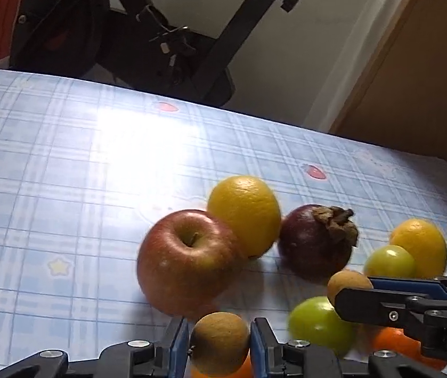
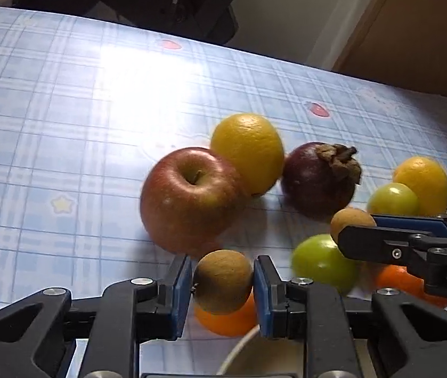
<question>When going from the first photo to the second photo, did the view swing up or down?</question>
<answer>down</answer>
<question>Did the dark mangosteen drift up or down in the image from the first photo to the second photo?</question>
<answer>up</answer>
